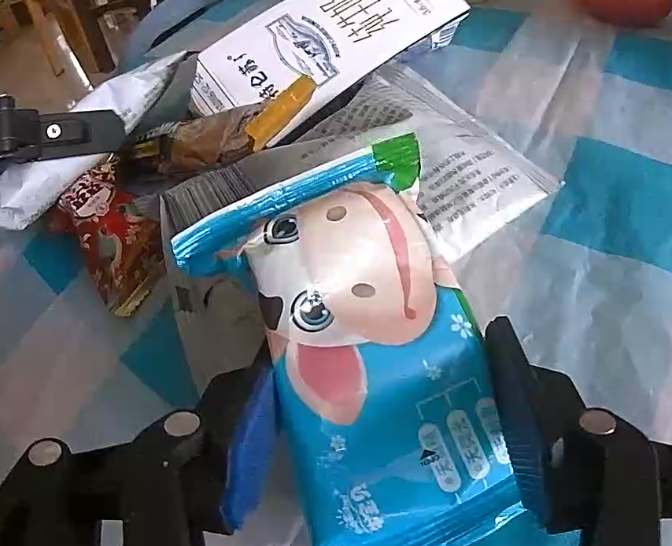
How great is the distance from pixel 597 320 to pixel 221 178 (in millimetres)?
134

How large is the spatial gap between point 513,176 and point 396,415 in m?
0.107

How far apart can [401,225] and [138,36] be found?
0.361 meters

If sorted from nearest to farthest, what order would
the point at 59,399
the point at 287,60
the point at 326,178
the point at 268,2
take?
the point at 326,178
the point at 59,399
the point at 287,60
the point at 268,2

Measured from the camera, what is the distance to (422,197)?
0.158 metres

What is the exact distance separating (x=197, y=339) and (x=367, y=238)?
63 mm

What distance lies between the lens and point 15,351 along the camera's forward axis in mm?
183

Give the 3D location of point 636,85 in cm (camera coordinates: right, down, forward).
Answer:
(14.6, -8.9, 19.1)

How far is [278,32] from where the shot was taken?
19.4 centimetres

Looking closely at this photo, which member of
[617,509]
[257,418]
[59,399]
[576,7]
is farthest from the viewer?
[576,7]

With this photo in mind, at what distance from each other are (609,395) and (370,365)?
73 mm

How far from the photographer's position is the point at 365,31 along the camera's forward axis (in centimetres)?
20.0

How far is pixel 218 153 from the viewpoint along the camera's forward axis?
0.552 feet

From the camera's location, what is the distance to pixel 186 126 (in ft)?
0.617

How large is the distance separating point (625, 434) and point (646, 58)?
22.8 cm

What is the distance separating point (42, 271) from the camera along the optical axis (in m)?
0.210

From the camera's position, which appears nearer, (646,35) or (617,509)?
(617,509)

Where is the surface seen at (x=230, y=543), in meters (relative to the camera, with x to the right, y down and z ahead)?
(-0.032, 0.078, 0.122)

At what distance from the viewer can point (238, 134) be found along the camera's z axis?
0.167 m

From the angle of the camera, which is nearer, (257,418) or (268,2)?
(257,418)

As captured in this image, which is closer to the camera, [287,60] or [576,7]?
[287,60]

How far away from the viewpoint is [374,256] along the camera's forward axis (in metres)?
0.112

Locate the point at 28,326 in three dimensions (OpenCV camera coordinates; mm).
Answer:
(-141, 29, 190)
